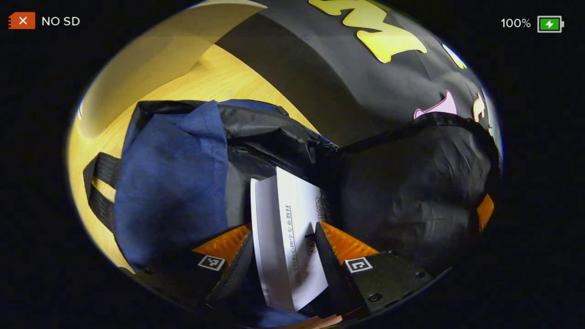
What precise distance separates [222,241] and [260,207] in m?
0.05

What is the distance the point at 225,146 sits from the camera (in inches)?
5.01

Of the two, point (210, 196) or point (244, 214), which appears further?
point (244, 214)

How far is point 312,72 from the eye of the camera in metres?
0.33

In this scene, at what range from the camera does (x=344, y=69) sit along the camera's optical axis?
29.7 cm

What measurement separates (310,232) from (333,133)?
1.392 feet

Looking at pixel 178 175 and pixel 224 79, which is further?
pixel 224 79

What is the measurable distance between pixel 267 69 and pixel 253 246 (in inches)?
18.22

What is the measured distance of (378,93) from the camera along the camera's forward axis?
1.052 feet

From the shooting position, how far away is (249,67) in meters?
0.32

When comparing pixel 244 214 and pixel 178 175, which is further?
pixel 244 214

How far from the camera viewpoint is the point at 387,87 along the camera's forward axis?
296mm

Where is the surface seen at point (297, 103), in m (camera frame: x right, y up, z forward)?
(0.019, 0.229, 0.418)

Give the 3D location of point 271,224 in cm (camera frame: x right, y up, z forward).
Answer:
(-1.7, -5.6, 11.4)

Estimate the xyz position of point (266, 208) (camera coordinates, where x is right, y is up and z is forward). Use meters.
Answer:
(-0.023, -0.042, 0.123)

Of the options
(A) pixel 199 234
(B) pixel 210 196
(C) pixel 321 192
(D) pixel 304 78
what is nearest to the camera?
(A) pixel 199 234

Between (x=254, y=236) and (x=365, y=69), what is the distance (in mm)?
483

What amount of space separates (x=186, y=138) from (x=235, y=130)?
5.0 centimetres

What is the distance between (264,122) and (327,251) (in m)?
0.15

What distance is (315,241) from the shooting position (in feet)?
0.43

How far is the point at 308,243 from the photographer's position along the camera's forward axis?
0.13 metres

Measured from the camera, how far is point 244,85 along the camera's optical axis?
26.7 cm

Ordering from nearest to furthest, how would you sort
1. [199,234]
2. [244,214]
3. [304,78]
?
[199,234]
[244,214]
[304,78]
